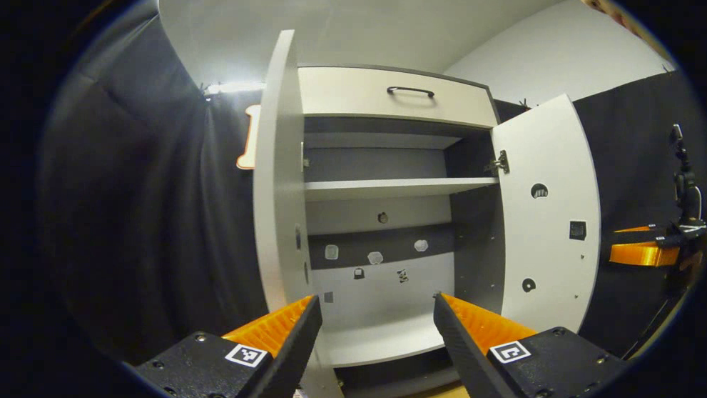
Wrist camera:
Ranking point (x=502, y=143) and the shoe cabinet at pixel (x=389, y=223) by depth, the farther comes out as the shoe cabinet at pixel (x=389, y=223).
